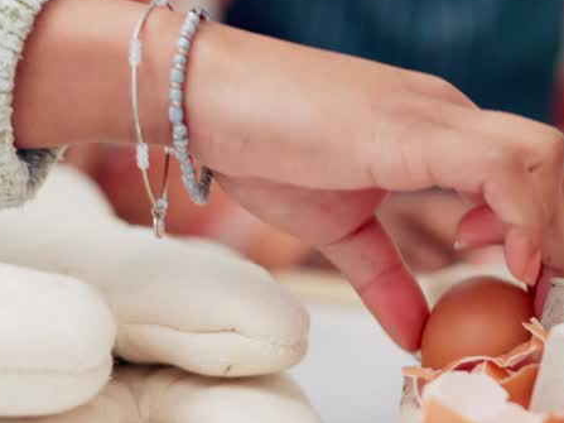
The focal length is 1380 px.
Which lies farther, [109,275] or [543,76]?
[543,76]

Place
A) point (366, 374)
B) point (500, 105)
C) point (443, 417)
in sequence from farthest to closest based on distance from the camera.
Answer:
1. point (500, 105)
2. point (366, 374)
3. point (443, 417)

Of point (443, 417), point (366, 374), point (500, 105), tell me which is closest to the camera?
point (443, 417)

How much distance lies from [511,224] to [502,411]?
0.33 ft

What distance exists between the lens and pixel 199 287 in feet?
2.02

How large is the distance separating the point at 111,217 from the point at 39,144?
0.76 ft

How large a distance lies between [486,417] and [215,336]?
0.51 ft

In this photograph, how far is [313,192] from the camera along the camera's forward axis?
637 mm

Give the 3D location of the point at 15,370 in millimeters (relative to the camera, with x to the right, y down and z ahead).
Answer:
(-99, 59, 535)

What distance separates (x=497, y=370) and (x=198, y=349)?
0.43ft

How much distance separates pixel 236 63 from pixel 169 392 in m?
0.15

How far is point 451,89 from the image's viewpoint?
1.88 feet

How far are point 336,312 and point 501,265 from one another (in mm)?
119

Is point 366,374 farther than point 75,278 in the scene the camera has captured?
Yes

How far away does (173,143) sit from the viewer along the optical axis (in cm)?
59

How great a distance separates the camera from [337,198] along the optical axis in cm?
64

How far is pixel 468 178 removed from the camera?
1.81 ft

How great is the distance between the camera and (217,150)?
0.58 meters

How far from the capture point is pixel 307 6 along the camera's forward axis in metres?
1.56

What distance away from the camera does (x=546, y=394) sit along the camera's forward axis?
0.51 m

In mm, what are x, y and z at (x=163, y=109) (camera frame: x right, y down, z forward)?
(-49, -43, 582)

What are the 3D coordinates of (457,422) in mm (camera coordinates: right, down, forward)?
(61, 74, 481)
